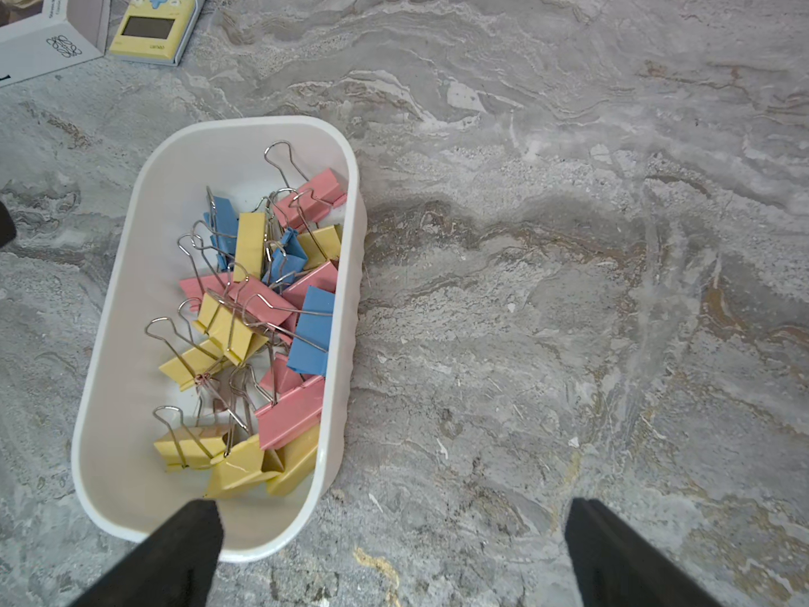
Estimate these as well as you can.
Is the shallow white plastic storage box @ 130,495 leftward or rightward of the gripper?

left

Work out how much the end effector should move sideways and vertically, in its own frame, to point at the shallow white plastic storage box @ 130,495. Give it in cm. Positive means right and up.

-16.7, -12.0

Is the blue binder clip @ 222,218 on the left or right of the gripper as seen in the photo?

left

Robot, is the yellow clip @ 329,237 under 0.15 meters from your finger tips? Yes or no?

no

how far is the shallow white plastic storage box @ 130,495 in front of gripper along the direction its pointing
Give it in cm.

9.9

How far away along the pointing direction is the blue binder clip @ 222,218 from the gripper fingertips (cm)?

23.6

